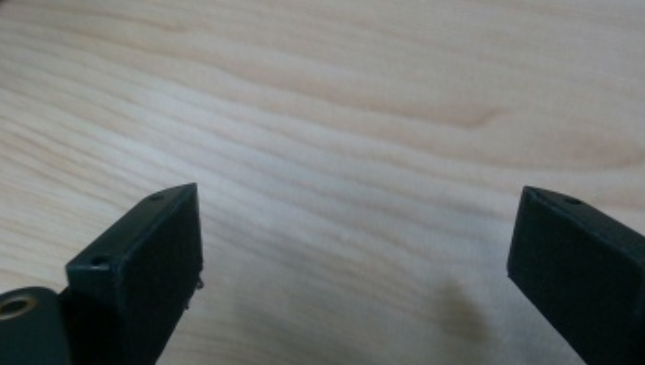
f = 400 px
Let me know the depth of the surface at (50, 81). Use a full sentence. The camera sees the surface at (50, 81) at a depth of 16 centimetres.
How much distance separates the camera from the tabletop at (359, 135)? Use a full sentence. From the lens, the tabletop at (359, 135) is about 14 centimetres away.
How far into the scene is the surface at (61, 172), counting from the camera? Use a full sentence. From where the picture was taken, the surface at (61, 172) is about 14 centimetres away.
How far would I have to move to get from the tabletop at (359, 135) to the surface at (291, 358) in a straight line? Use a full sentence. The actual distance between the tabletop at (359, 135) and the surface at (291, 358) is close to 8 centimetres.
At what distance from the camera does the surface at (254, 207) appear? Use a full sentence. The camera sees the surface at (254, 207) at a depth of 13 centimetres.
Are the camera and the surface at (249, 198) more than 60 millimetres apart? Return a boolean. True
